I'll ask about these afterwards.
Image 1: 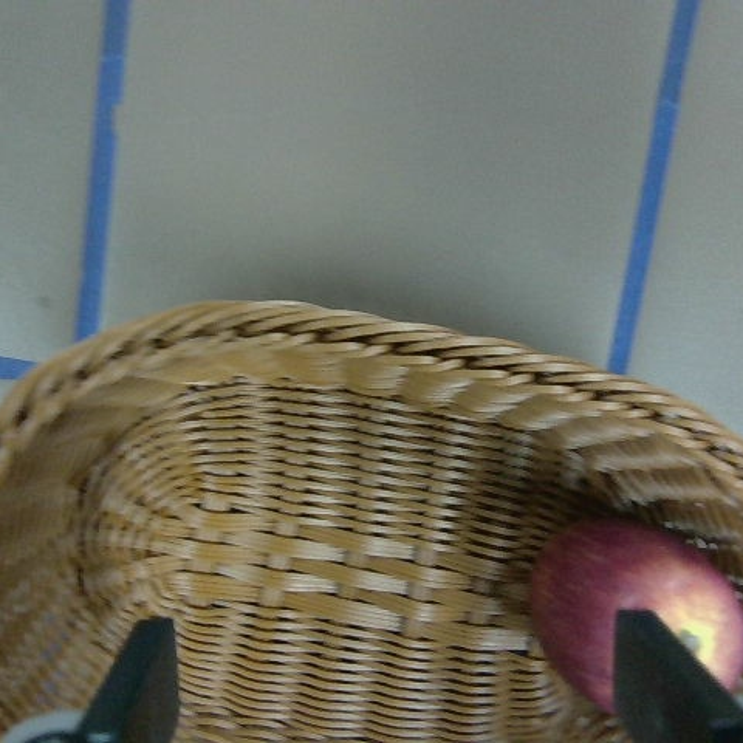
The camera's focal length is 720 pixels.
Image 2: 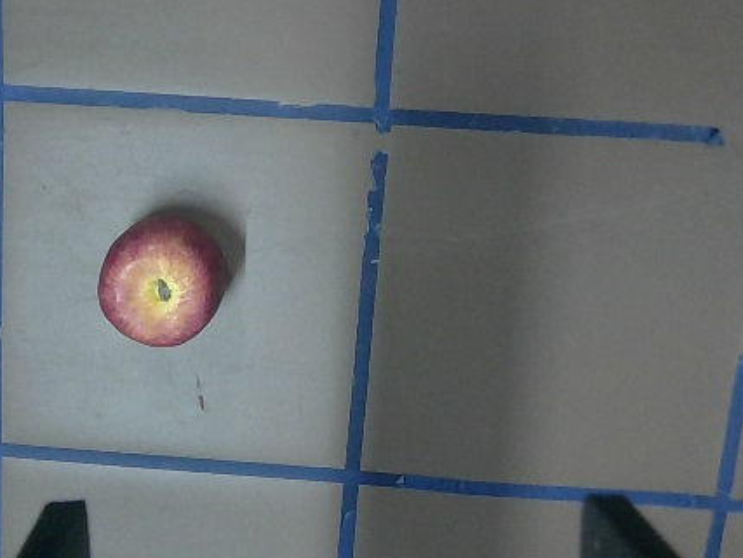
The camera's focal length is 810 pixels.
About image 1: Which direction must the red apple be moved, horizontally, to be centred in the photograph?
left
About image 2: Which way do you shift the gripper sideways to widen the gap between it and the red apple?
right
